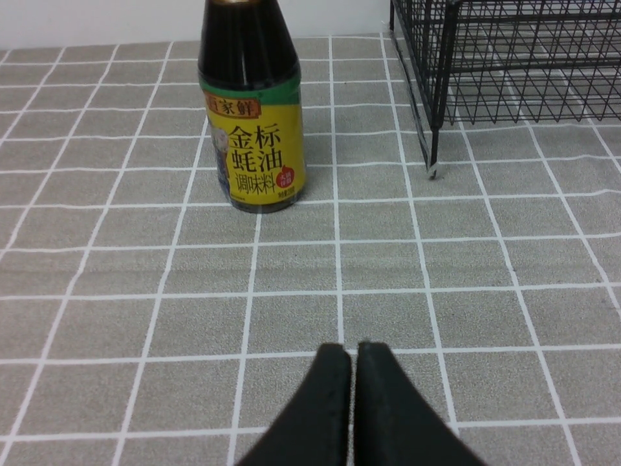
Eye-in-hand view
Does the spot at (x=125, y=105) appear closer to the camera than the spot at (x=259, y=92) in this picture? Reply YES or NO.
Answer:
NO
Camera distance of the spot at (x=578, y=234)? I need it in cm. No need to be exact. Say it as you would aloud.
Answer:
Thirty-six centimetres
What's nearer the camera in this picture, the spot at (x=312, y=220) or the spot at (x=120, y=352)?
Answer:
The spot at (x=120, y=352)
